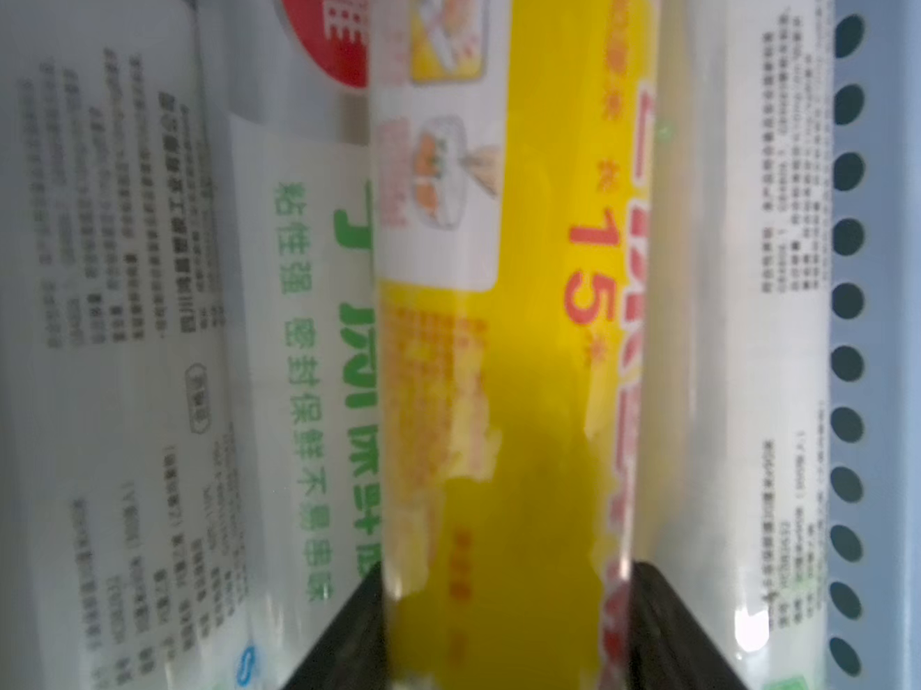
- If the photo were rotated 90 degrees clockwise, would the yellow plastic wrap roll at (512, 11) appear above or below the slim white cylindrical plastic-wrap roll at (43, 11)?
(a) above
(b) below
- (b) below
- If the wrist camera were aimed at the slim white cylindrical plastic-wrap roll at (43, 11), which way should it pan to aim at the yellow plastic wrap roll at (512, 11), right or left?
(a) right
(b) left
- (a) right
